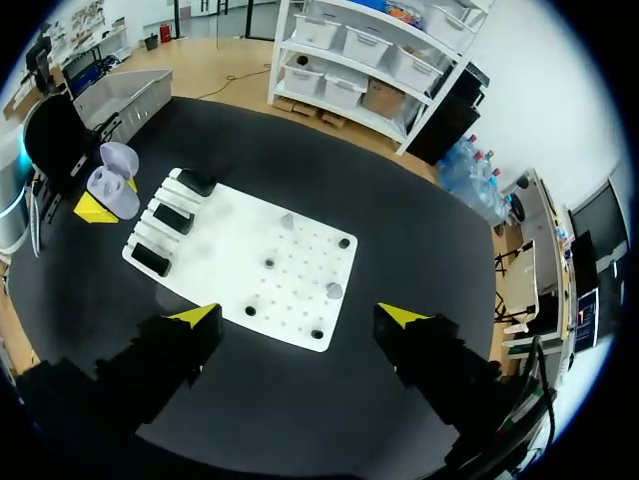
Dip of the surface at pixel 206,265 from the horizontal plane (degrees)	1 deg
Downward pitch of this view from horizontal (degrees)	64 deg
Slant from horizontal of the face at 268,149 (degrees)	0 deg
